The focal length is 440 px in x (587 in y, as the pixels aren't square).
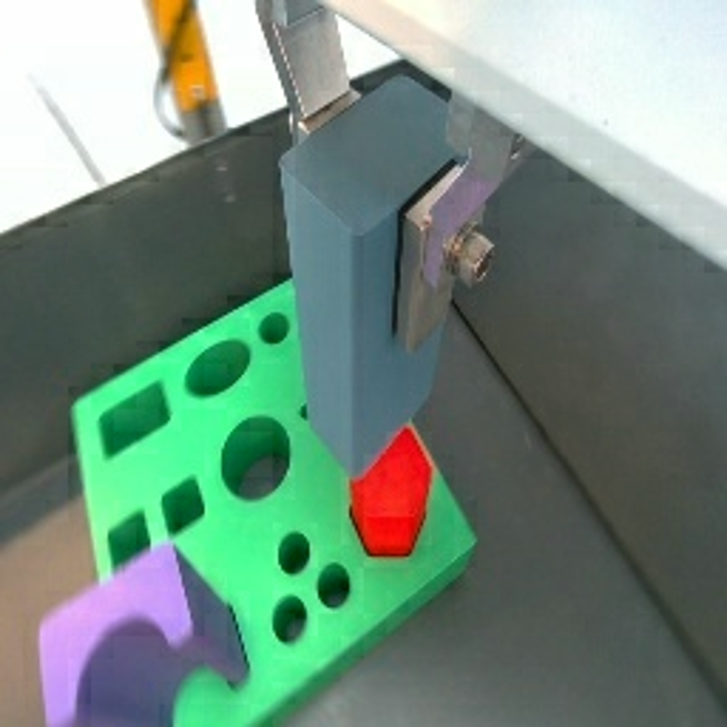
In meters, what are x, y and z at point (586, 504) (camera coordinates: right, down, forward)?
(0.186, 0.085, 0.354)

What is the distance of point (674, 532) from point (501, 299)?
0.189m

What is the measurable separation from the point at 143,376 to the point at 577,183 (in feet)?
1.235

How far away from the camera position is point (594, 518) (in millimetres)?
349

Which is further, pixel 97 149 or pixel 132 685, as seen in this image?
pixel 97 149

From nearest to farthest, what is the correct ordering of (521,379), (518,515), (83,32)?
1. (518,515)
2. (521,379)
3. (83,32)

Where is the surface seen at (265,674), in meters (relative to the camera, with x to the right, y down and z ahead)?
(-0.054, 0.141, 0.265)

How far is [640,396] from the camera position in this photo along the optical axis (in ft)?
1.076

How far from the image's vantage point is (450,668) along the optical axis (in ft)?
1.008

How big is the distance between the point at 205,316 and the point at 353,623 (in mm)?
242

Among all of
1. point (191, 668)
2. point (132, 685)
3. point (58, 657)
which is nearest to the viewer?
point (58, 657)

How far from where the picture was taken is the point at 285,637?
30.4cm

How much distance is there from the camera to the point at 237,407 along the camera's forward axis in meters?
0.347

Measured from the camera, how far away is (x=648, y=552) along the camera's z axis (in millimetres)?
321

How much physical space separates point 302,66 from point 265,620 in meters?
0.246

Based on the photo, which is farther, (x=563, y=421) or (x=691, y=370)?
(x=563, y=421)

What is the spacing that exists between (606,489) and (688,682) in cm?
10.4

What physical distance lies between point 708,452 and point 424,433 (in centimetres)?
20.1

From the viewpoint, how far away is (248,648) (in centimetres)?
27.2

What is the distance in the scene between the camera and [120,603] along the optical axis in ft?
0.620

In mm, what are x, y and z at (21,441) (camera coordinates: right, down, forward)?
(-277, 49, 363)

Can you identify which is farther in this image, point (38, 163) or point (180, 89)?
point (38, 163)

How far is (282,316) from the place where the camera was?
1.274ft
